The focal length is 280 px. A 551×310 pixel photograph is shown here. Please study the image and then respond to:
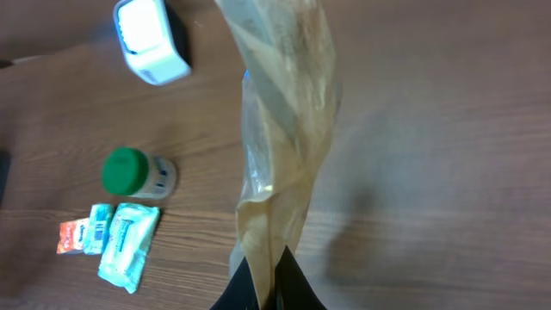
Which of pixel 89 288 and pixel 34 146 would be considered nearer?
pixel 89 288

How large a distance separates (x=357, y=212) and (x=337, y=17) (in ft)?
0.89

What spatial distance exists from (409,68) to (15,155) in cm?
81.5

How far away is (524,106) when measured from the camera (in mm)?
289

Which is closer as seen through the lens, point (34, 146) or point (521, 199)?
point (521, 199)

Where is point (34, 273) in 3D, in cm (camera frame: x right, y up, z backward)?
(-44.6, -22.3, -51.7)

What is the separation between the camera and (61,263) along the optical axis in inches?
19.52

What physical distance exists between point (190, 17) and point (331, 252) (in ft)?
1.53

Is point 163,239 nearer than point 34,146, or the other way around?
point 163,239

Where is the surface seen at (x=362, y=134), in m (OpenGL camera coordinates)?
(0.111, 0.024, -0.345)

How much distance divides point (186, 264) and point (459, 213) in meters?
0.35

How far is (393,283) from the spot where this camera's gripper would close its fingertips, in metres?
0.26

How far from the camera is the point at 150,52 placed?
441 mm

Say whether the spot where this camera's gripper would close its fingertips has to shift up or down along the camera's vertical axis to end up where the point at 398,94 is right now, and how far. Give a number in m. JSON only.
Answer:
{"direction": "up", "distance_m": 0.108}

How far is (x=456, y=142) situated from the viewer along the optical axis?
0.30m

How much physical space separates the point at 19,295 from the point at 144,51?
51.0 cm

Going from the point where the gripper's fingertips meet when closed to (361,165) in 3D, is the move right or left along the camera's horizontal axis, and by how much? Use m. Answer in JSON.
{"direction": "right", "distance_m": 0.107}

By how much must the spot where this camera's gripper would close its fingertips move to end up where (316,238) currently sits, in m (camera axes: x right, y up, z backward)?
(0.053, -0.068, -0.244)

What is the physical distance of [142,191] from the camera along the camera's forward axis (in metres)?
0.38

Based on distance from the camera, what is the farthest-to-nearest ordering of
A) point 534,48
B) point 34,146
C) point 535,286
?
point 34,146
point 534,48
point 535,286

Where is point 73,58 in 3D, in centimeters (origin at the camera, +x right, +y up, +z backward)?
(-45.6, 21.7, -63.3)

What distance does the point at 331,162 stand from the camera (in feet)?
1.16

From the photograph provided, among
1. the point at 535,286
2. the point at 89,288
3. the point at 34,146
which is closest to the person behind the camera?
the point at 535,286

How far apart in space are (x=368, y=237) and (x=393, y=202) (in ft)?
0.16

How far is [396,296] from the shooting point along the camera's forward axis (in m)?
0.29

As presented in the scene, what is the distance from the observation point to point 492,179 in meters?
0.28

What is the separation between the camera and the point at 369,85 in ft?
1.17
